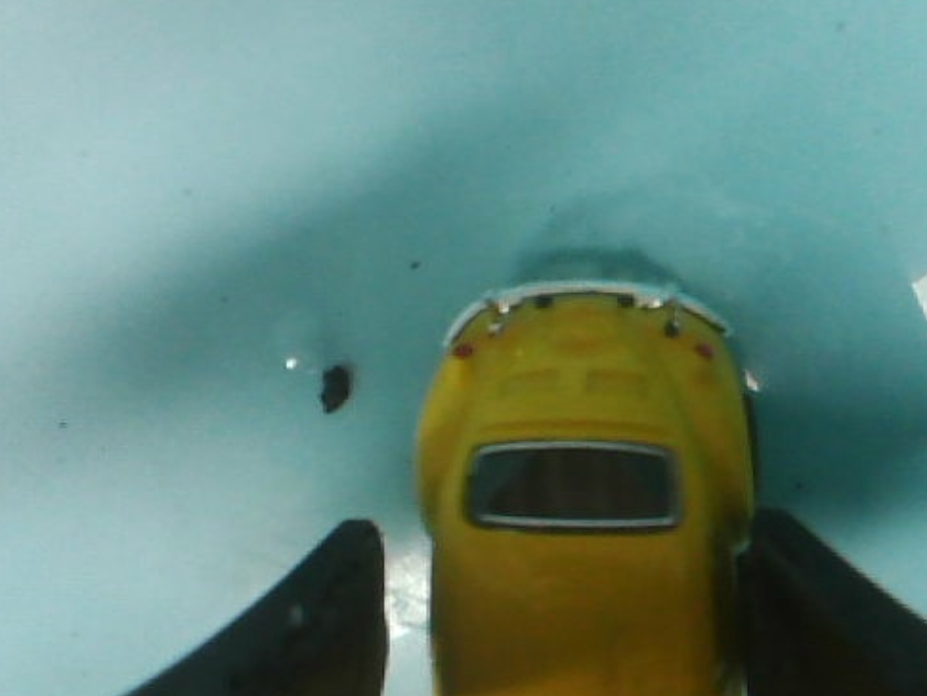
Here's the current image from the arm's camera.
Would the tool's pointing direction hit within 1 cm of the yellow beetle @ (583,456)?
no
